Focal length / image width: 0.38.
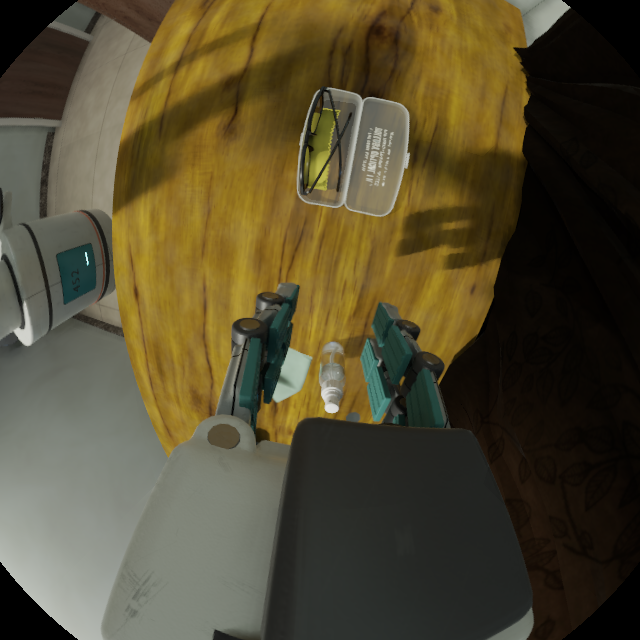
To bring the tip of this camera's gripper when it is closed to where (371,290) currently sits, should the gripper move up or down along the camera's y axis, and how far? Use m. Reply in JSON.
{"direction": "up", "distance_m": 0.052}

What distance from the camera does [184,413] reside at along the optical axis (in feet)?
1.540

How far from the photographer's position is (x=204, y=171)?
262 mm

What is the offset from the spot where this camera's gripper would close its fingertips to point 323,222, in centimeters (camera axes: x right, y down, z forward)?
(-0.3, -13.6, 14.1)

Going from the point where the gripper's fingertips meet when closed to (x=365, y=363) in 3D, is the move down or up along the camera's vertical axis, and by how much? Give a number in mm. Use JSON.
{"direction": "down", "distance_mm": 18}

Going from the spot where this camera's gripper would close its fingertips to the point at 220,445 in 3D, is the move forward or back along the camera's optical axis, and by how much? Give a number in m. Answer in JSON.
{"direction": "back", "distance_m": 0.104}

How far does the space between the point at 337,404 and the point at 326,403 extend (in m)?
0.012

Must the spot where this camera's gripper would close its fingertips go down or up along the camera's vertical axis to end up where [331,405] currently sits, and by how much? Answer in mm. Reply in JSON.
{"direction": "down", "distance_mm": 83}

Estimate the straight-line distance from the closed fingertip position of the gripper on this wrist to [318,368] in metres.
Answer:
0.247

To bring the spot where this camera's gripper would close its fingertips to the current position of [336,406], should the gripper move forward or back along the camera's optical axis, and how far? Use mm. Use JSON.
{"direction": "forward", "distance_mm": 107}

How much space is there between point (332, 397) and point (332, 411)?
0.64 inches

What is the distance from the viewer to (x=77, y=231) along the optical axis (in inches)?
13.68

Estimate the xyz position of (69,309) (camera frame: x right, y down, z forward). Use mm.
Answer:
(-622, -26, 367)

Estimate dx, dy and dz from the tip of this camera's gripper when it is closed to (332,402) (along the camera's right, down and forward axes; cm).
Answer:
(0.6, 8.0, 10.8)

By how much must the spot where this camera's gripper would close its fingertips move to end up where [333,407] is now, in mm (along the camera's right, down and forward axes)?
(7, 86, 107)

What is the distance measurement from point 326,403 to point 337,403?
0.49 inches

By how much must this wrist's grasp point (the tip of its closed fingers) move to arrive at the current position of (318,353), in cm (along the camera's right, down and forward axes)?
(-1.0, 4.1, 22.5)

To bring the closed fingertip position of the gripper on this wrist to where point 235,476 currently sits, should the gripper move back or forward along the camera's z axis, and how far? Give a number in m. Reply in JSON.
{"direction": "back", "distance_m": 0.111}

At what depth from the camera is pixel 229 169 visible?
262 millimetres

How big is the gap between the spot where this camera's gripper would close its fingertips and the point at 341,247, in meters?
0.188
